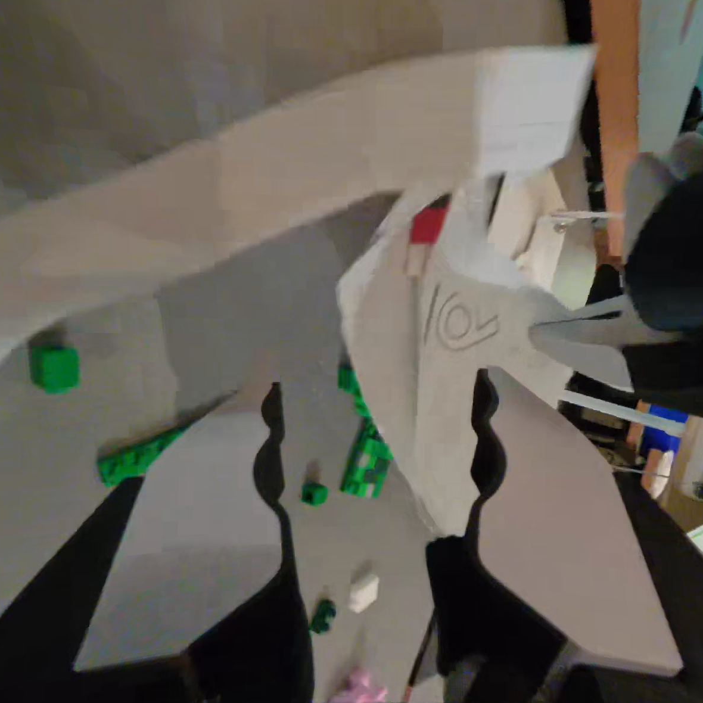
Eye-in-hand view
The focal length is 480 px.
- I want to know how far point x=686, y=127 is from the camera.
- about 133.7 cm
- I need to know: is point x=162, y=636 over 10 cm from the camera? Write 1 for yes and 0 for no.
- 0
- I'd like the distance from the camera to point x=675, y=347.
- about 11.2 cm
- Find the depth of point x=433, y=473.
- about 18.2 cm
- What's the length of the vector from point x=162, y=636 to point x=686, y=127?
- about 170.9 cm
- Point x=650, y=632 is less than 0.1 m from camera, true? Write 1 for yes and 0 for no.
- 1
